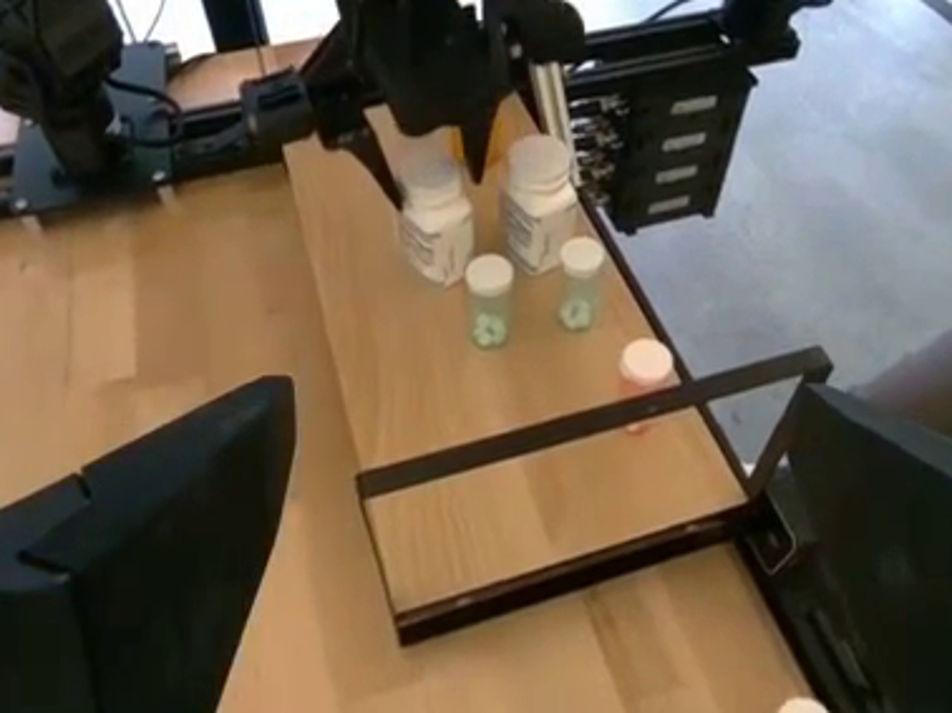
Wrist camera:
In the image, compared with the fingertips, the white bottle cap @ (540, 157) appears higher.
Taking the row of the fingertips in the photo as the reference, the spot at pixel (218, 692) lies below it.
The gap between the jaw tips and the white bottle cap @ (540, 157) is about 40.1 cm.
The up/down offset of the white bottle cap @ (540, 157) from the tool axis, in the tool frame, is 4.4 cm down.
